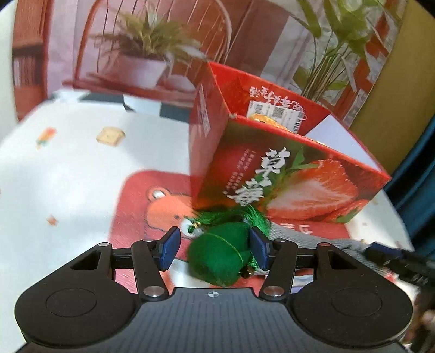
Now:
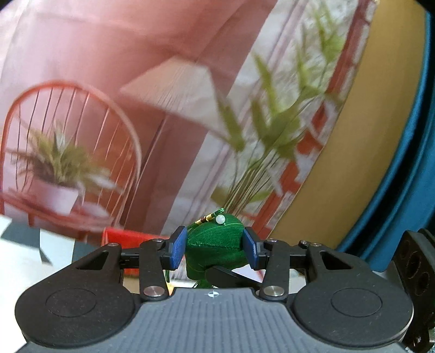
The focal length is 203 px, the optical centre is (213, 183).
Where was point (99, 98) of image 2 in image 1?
out of view
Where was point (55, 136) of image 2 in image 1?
[146, 15]
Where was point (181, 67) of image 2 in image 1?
out of view
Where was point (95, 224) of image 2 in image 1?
[179, 98]
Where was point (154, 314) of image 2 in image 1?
on the gripper
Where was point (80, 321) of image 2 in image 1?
on the gripper
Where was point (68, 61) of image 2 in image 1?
out of view
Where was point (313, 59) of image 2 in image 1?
out of view
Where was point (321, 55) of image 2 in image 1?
out of view
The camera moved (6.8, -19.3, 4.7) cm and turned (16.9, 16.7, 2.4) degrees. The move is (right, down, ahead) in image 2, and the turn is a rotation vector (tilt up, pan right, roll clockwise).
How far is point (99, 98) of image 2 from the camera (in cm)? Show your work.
Same point in image 1: out of view, so can't triangulate
Estimated depth ≈ 35.4 cm
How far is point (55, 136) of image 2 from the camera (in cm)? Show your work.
Same point in image 1: (146, 15)
Lens distortion: too large to triangulate
Estimated depth ≈ 35.0 cm
